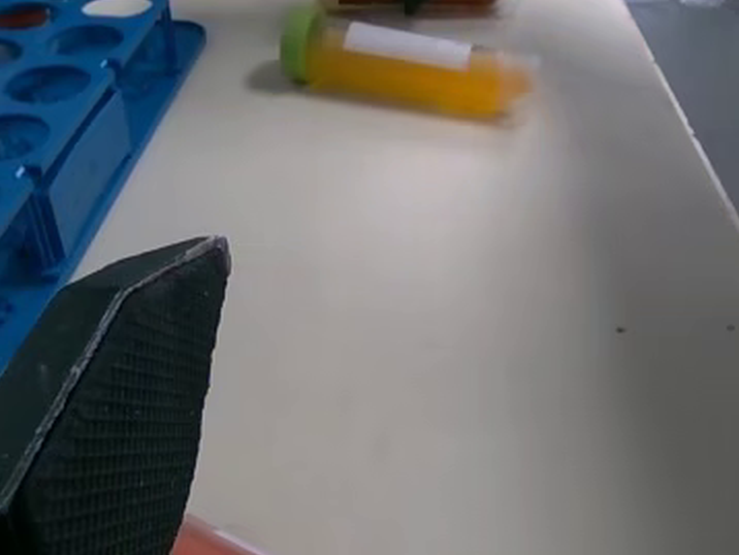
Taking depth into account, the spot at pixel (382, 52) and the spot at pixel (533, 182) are 3.7 inches apart.
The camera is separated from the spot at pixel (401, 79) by 14.2 inches.
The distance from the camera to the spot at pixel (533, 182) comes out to 12.7 inches.
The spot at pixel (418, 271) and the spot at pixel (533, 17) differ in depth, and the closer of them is the spot at pixel (418, 271).
